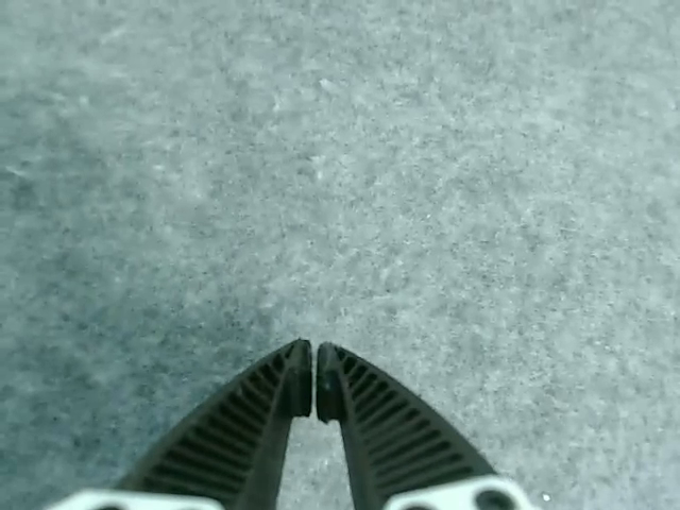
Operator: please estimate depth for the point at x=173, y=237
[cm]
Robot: 16.4
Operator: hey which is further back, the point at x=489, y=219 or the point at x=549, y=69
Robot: point at x=549, y=69
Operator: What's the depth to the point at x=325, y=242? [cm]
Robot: 17.0
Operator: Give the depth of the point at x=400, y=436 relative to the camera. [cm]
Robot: 9.3
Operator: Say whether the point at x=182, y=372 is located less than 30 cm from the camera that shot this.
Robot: Yes
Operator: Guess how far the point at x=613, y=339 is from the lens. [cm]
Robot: 17.3
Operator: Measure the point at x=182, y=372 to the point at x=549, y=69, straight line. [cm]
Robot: 19.4
